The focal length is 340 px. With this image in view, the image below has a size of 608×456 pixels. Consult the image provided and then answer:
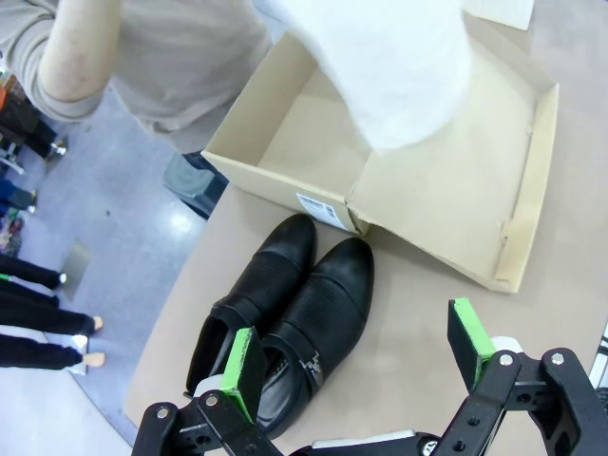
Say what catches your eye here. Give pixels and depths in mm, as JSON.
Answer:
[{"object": "shoes", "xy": [313, 304], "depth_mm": 389}]

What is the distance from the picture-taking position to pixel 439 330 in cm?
38.8

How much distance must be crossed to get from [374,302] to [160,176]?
5.847 feet

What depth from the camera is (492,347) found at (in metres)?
0.09

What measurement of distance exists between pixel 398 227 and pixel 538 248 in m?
0.20

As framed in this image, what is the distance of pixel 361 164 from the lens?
0.48 meters

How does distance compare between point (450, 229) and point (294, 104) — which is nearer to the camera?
point (450, 229)

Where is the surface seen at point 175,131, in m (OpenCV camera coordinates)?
(-0.262, -0.218, 0.603)

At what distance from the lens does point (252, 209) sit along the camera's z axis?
1.690 feet

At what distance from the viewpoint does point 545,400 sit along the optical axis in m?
0.07

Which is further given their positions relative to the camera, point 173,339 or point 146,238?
point 146,238

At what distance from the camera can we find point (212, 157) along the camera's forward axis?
42.2cm

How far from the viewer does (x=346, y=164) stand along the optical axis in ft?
1.61

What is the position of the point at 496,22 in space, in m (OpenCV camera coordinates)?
(0.358, -0.431, 0.498)

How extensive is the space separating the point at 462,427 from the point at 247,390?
0.225 ft

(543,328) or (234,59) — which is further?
(234,59)

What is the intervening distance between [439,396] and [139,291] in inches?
65.99

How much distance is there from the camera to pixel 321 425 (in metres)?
0.39
